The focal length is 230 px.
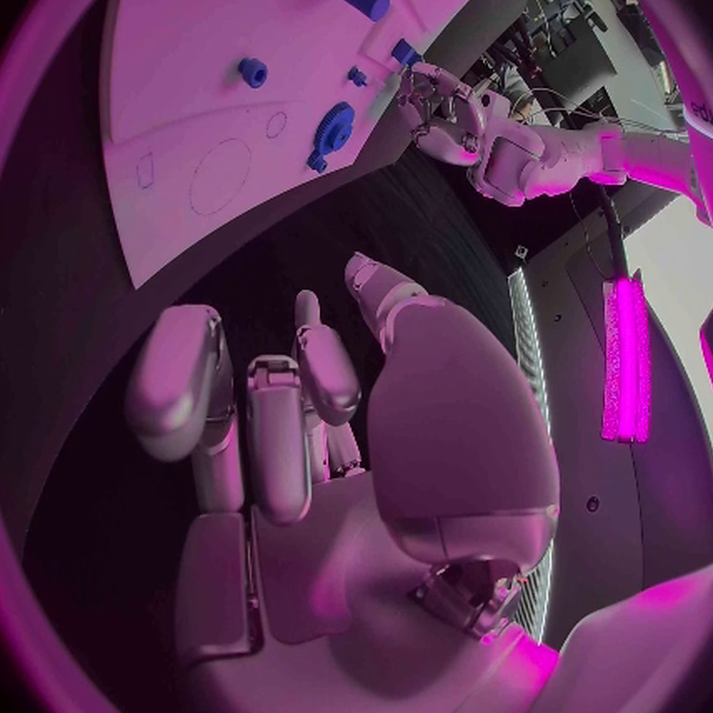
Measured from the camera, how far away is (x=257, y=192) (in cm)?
20.7

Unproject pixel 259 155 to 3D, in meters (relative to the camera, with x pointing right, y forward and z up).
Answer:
(-0.094, 0.166, 0.150)

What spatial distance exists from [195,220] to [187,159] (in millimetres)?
58

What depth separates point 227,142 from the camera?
0.408ft

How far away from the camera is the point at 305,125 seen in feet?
0.598

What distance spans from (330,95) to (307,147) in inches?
2.34

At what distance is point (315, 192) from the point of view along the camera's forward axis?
37.8cm

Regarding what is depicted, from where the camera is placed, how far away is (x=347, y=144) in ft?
0.967

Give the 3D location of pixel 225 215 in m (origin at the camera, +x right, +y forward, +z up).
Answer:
(-0.135, 0.189, 0.113)

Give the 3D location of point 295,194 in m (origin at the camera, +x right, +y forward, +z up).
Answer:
(-0.100, 0.316, 0.209)

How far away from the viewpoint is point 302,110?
0.161 m

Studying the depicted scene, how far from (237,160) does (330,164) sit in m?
0.212

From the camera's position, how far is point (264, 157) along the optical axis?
17.3cm

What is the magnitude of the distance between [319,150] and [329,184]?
19.1cm

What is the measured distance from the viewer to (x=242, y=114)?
114 millimetres

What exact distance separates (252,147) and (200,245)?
10.8cm

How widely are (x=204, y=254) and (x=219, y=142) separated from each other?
0.431 feet

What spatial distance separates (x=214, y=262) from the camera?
24.9 centimetres
